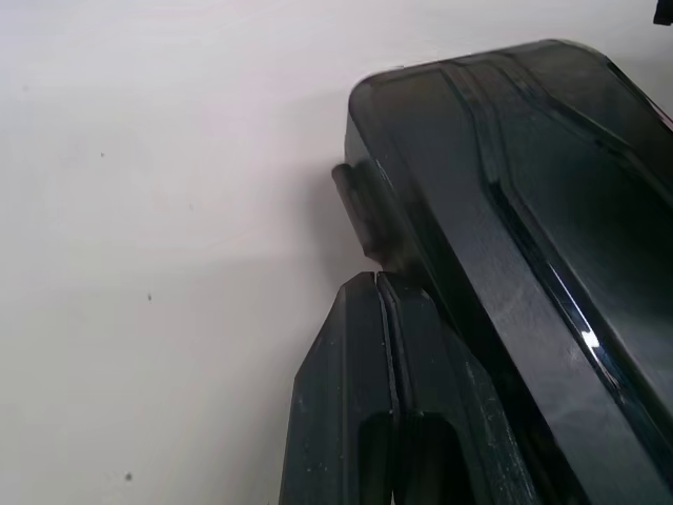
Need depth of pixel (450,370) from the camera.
Approx. 2.5 inches
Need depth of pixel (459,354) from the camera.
Approx. 2.7 inches
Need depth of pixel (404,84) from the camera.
Approx. 4.2 inches
